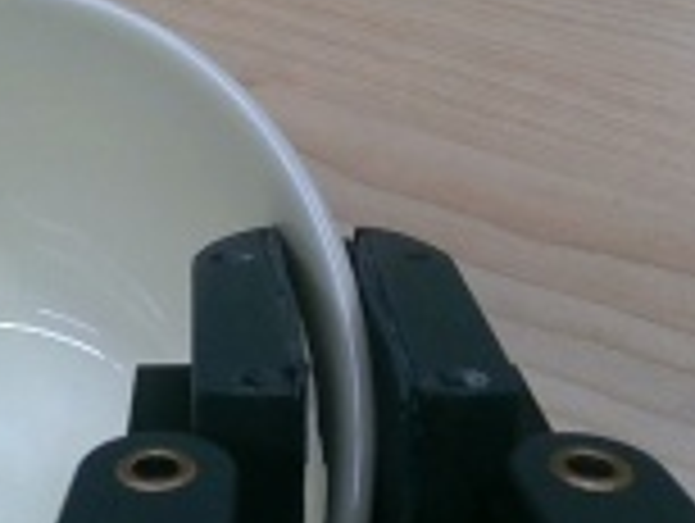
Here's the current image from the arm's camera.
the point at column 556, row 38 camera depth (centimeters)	25.7
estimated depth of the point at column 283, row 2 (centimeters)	27.1
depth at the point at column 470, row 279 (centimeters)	22.1
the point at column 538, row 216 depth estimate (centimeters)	22.9
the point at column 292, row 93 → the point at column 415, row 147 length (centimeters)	3.6
